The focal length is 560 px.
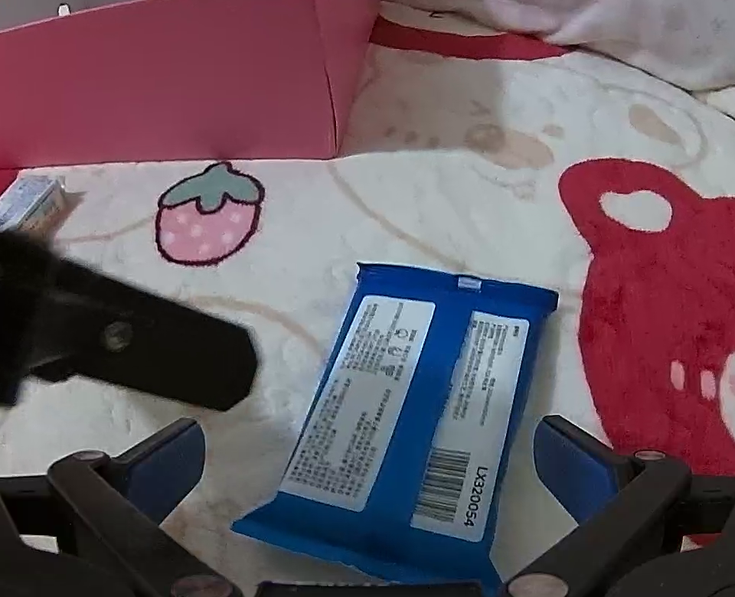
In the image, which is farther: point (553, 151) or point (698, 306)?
point (553, 151)

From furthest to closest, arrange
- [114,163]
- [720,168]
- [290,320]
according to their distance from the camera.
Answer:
[114,163]
[720,168]
[290,320]

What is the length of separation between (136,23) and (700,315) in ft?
0.966

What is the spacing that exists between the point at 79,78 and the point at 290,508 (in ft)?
0.827

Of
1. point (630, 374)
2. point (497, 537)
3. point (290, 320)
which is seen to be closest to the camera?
point (497, 537)

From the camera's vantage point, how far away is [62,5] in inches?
16.00

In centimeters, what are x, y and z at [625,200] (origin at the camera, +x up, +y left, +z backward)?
(4.9, -13.0, -26.6)

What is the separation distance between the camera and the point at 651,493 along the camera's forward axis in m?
0.076

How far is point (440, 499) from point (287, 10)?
21.1cm

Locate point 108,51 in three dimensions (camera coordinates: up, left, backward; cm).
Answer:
(12.8, 13.5, -25.7)

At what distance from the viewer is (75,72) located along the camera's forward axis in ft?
0.885

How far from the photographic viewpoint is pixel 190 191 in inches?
11.82

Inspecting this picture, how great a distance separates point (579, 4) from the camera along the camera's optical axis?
0.336 m

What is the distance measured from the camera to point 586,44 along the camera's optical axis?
1.179 feet

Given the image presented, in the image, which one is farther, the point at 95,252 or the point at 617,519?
the point at 95,252

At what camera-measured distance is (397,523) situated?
0.169m

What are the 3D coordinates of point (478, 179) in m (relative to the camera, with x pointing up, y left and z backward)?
(0.060, -0.056, -0.284)

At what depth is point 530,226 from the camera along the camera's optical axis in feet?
0.858

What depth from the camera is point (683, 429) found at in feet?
0.614

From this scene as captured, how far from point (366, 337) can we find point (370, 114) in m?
0.162

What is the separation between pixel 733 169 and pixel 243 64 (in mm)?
274

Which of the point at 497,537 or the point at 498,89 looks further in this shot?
the point at 498,89

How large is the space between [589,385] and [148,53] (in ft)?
0.843
